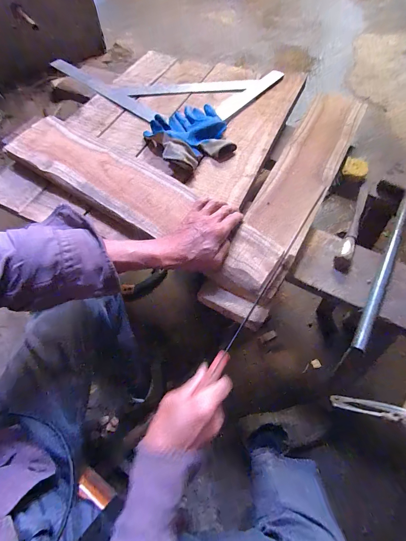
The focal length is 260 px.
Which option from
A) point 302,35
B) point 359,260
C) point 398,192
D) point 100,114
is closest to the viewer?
point 359,260

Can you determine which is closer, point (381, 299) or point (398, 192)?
point (381, 299)

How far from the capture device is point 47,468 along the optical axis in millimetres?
374

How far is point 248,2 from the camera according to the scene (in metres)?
1.928

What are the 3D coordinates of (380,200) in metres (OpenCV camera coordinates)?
(0.404, -0.159, 0.584)

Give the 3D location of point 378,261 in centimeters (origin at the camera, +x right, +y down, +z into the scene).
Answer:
(33.2, -1.8, 48.7)

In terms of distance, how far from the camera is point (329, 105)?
650 millimetres

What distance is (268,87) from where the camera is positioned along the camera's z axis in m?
0.719

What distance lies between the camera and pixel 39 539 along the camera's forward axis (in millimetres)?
311

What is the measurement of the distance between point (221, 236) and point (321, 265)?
231 mm

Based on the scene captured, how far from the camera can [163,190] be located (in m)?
0.509

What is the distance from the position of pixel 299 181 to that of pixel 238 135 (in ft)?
0.626

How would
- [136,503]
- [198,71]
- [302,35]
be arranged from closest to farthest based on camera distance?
[136,503], [198,71], [302,35]

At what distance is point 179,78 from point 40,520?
0.987 meters

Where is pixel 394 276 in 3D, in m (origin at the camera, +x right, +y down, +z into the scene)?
(0.364, 0.010, 0.489)

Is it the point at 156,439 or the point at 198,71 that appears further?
the point at 198,71

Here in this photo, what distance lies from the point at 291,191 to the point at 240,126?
0.751 ft

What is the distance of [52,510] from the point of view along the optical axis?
35.0 cm

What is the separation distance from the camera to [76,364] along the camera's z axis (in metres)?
0.503

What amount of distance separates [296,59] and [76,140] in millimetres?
2070

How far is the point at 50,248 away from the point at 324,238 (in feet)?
1.600

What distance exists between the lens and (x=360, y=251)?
0.510 metres

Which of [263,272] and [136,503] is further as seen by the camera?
[263,272]
